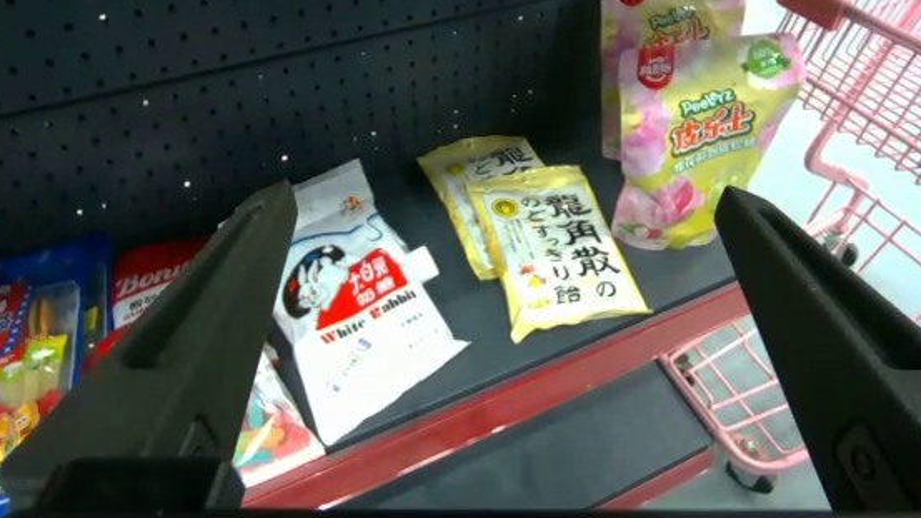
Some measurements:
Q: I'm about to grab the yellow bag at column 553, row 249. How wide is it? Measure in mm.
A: 122 millimeters
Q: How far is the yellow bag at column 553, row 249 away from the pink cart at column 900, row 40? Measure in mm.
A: 340 millimeters
